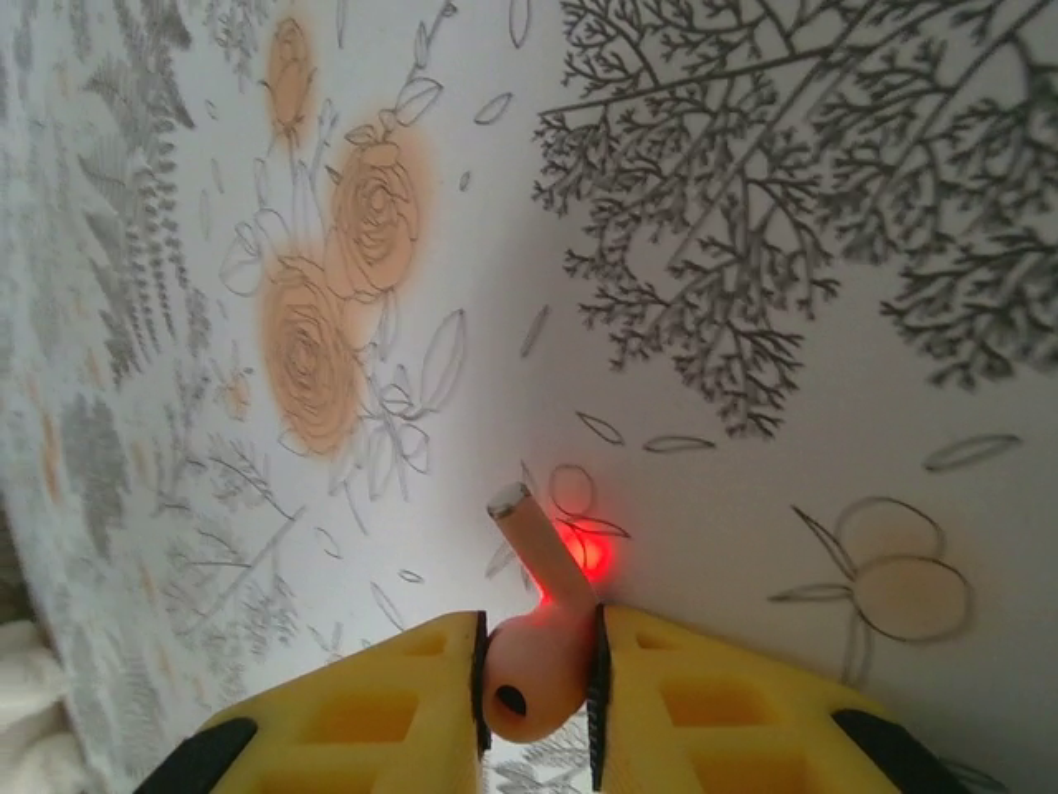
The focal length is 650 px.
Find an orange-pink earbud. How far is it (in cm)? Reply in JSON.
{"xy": [538, 657], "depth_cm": 8.5}
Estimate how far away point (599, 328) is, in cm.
8.5
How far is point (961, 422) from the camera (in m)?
0.06
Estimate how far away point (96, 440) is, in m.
0.30
